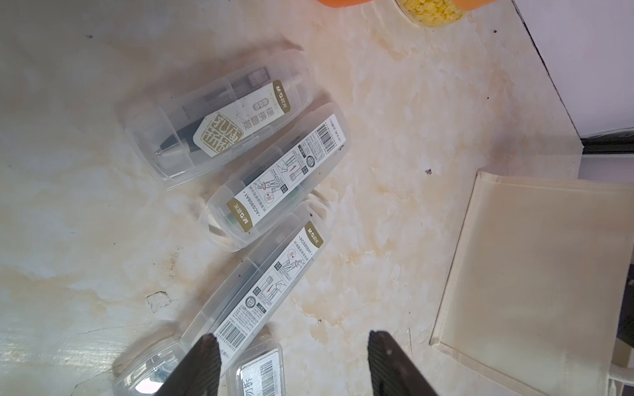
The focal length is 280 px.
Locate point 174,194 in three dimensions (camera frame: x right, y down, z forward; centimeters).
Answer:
(-9.2, -0.2, 17.3)

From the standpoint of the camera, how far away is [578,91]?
2.041 feet

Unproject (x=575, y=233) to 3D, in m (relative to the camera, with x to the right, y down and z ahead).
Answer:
(0.272, 0.035, 0.327)

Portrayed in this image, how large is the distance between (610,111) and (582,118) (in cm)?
4.2

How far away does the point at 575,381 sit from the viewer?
29.2 cm

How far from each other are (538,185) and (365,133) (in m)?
0.24

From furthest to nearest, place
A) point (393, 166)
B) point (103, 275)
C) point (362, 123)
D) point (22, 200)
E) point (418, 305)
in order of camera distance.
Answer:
point (418, 305)
point (393, 166)
point (362, 123)
point (103, 275)
point (22, 200)

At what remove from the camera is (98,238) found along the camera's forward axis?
15.0 cm

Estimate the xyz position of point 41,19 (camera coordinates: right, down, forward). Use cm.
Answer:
(-13.8, -8.4, 12.6)

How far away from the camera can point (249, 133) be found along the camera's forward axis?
182 millimetres

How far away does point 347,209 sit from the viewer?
0.883ft

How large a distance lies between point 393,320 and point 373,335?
25.3 centimetres

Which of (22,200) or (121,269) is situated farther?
(121,269)

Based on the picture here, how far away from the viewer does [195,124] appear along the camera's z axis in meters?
0.16

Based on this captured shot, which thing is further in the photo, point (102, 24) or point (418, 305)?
point (418, 305)

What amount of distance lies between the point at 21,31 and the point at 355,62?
0.23 meters

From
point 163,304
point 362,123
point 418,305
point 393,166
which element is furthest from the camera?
point 418,305

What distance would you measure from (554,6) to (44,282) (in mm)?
710

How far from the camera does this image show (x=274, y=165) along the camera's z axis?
0.20 m

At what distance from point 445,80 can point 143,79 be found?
12.91 inches

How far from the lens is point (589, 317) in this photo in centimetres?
29.8

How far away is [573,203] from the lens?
0.34 meters

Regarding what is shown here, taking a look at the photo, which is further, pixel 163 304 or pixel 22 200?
pixel 163 304
